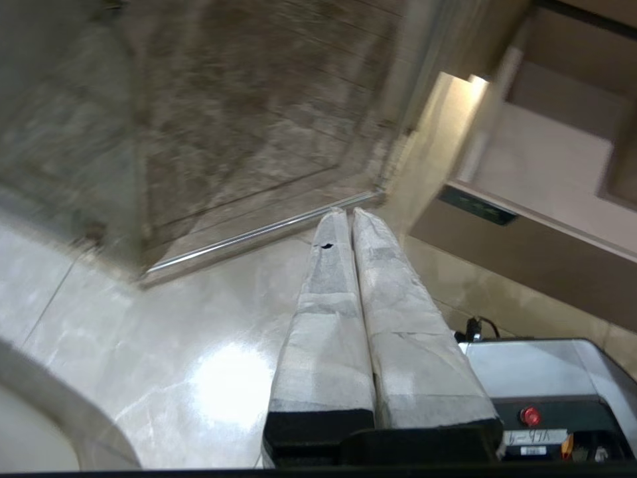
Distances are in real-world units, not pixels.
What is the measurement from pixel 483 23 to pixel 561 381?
616mm

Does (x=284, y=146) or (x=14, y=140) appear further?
(x=284, y=146)

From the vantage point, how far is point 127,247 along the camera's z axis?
0.870 metres

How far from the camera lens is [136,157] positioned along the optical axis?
3.372ft

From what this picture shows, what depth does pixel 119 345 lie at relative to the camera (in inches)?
36.59

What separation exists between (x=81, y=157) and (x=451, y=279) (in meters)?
0.813

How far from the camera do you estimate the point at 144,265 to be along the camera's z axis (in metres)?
0.937

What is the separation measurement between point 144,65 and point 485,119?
863 mm

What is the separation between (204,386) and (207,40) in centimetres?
86.4

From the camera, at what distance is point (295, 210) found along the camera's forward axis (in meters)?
0.996

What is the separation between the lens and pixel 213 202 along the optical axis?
1.005 m

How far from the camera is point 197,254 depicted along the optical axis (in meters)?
0.950

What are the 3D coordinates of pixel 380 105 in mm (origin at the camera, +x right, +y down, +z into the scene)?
(152, -332, 1092)

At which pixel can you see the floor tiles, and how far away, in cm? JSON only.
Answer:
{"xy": [186, 345], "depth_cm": 93.6}

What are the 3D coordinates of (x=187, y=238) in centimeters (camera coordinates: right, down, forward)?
(-30.0, -0.1, 97.4)

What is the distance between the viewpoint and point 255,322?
95.4cm

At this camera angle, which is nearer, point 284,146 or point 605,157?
point 605,157

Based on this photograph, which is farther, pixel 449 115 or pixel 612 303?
pixel 449 115
